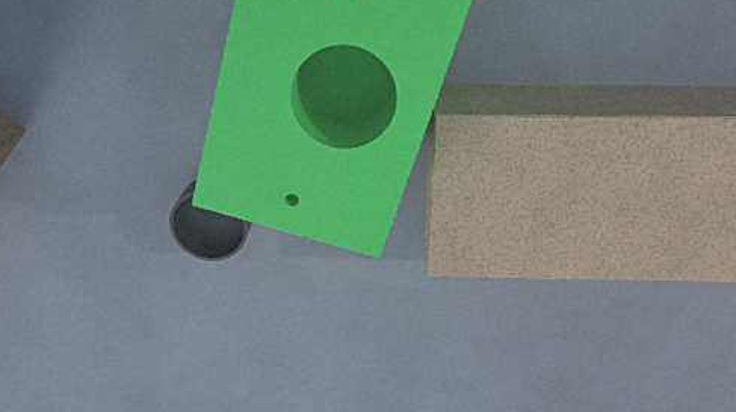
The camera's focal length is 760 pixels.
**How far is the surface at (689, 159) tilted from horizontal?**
roughly 0 deg

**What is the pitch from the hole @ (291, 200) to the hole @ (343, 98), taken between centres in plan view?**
roughly 44 mm

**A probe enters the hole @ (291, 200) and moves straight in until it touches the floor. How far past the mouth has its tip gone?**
roughly 4 mm

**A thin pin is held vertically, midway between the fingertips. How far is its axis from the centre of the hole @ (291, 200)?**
roughly 47 mm

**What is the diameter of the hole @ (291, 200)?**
roughly 5 mm

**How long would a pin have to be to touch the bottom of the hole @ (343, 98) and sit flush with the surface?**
roughly 28 mm

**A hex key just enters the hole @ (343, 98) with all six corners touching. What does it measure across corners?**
roughly 37 mm

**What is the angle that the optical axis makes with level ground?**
roughly 65 deg

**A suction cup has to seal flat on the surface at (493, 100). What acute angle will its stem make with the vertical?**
roughly 90 deg

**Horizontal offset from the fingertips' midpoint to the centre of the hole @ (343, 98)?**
roughly 14 mm

